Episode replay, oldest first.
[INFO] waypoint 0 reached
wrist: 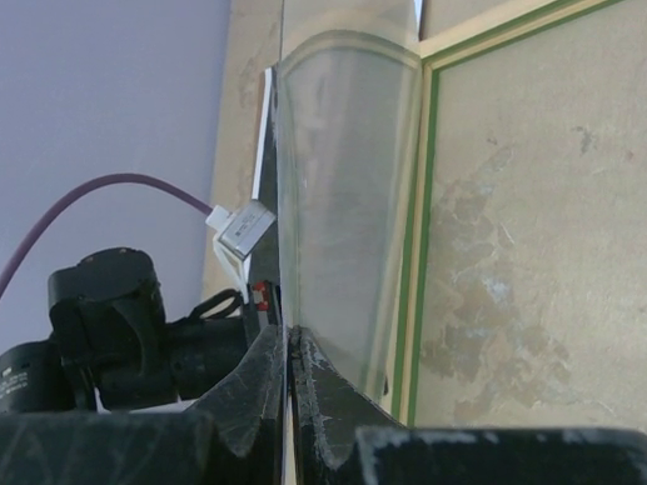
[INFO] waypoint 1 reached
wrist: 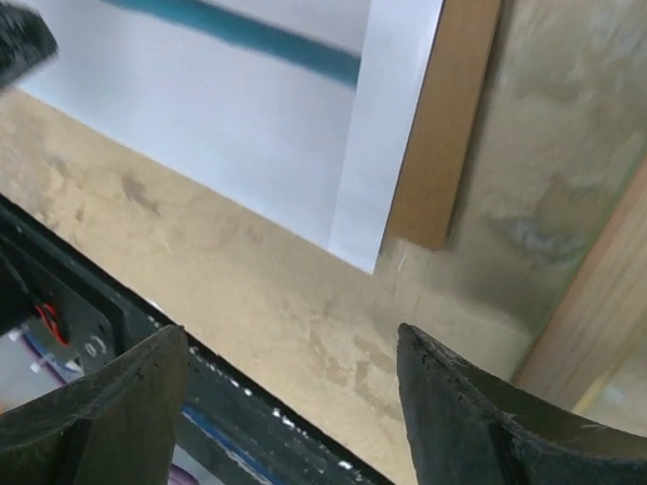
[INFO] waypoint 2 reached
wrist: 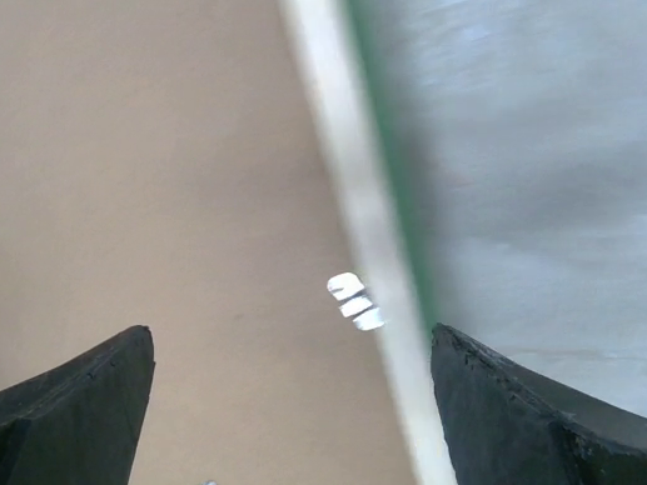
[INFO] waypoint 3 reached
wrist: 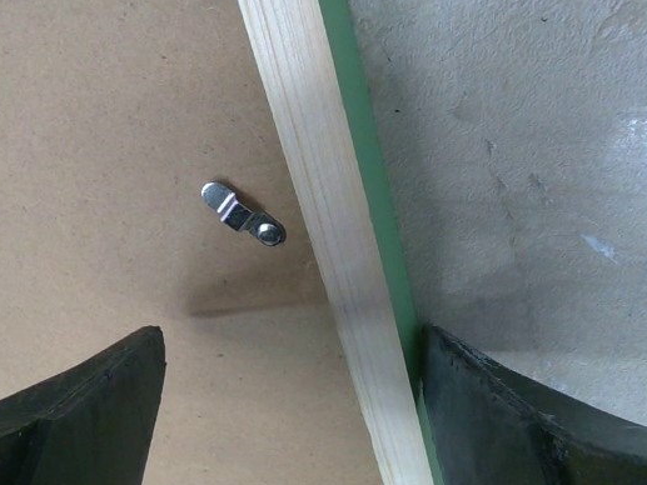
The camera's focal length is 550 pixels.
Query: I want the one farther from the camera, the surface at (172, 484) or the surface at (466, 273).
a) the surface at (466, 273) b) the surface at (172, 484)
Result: b
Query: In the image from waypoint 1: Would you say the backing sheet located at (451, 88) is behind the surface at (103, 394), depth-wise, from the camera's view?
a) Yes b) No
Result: a
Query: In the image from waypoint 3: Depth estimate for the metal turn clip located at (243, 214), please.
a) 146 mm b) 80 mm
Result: a
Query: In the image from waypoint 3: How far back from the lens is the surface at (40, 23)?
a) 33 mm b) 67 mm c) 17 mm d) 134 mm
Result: d
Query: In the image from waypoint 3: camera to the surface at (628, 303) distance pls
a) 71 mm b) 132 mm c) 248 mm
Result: b
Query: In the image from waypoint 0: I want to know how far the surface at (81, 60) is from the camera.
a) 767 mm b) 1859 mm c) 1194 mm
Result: a
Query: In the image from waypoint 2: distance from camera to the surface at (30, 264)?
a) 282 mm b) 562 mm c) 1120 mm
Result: a
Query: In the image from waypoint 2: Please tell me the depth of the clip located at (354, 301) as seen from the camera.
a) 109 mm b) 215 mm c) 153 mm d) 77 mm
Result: b
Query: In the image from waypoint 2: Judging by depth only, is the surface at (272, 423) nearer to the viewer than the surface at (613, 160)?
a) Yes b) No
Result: b
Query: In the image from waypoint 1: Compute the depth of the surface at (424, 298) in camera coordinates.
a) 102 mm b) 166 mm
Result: b
